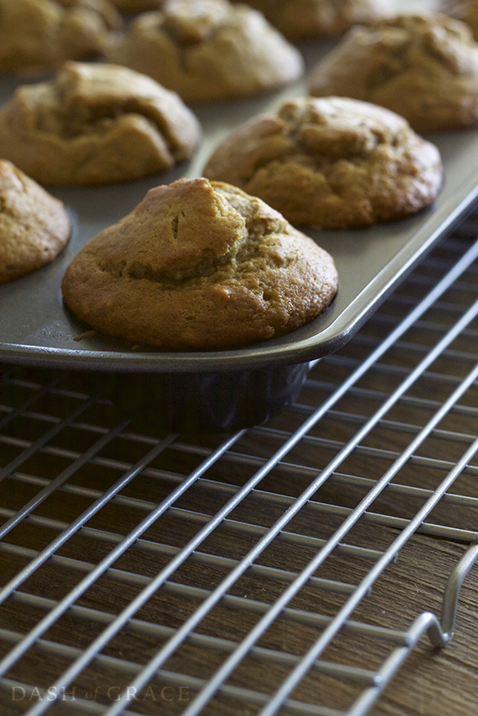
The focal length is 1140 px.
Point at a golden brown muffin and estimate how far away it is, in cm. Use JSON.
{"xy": [200, 271], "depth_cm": 33.5}
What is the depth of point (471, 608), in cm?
30.0
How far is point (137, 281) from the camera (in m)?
0.336
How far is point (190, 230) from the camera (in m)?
0.331
